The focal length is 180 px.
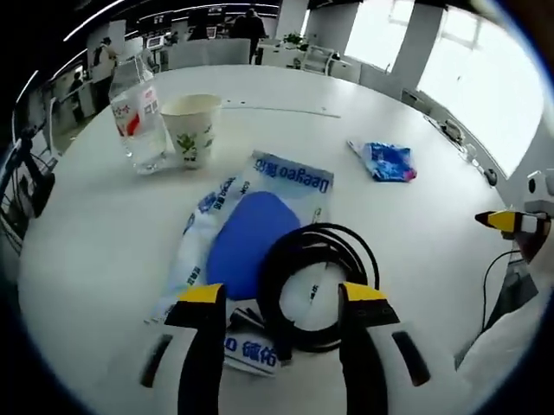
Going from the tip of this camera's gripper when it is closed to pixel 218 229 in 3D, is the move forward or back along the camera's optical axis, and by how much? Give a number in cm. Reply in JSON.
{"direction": "forward", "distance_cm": 3.5}

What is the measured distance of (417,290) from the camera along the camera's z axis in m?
0.156

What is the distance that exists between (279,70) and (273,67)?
0.090 meters

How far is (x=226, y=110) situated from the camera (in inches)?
12.69

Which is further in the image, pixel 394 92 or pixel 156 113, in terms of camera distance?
pixel 394 92

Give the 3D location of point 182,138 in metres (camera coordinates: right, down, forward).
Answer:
(-0.109, -0.073, 0.168)

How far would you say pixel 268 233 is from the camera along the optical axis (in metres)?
0.163

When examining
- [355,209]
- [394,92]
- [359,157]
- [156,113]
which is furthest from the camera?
[394,92]

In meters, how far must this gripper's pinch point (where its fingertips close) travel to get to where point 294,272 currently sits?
0.028

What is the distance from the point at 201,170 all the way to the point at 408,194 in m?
0.319

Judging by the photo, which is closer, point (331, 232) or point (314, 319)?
point (314, 319)

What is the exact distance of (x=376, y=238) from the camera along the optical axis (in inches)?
7.59

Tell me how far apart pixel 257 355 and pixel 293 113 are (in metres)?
0.397

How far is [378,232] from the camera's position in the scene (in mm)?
199

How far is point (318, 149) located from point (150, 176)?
0.253 m

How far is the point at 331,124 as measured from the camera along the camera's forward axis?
35.4cm

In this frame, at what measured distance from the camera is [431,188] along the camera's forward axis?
0.293 meters

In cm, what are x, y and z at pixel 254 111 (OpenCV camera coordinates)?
(-5.8, -19.2, 33.3)

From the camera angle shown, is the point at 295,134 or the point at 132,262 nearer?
the point at 132,262

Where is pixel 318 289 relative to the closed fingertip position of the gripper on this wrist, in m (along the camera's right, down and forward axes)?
(0.034, 0.023, 0.023)

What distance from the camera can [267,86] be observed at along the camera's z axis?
0.463 meters

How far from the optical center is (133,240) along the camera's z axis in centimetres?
13.9

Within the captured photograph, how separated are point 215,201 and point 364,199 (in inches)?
7.28

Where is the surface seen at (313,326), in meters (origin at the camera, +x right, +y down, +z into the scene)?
(0.026, 0.100, 0.126)

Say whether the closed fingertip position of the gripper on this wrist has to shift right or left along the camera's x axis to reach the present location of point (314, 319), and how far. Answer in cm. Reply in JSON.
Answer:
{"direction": "right", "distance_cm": 2.9}

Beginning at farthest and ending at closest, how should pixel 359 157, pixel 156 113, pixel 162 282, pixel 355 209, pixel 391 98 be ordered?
pixel 391 98
pixel 359 157
pixel 355 209
pixel 156 113
pixel 162 282

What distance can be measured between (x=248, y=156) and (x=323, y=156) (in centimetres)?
11.3
